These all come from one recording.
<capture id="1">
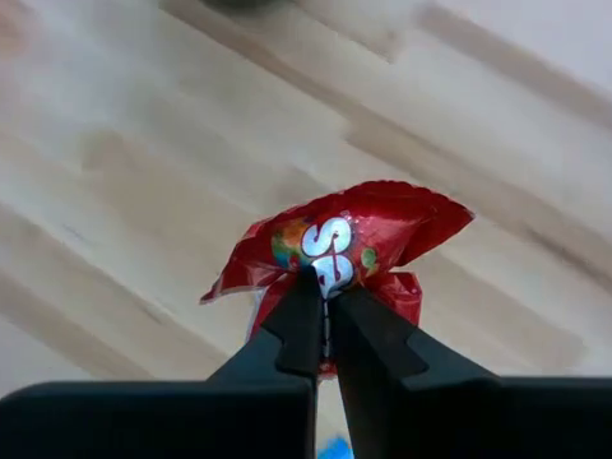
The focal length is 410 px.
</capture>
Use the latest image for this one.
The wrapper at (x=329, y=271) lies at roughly 10.3 cm from the camera.
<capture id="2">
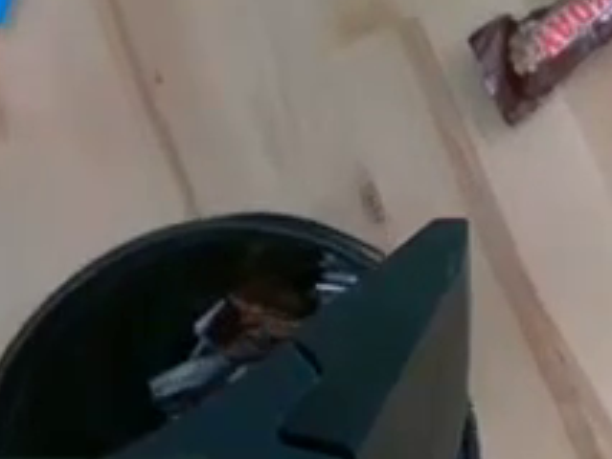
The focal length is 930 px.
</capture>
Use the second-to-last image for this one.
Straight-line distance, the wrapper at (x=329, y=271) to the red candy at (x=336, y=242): 0.7 cm.
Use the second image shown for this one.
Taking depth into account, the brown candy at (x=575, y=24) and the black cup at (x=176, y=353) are 20.0 cm apart.
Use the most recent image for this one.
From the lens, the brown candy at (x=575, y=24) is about 36.1 cm away.
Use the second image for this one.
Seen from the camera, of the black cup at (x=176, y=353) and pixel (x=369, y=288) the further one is the black cup at (x=176, y=353).
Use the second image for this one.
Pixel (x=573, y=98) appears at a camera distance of 38.2 cm.
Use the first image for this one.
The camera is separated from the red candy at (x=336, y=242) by 10.5 cm.
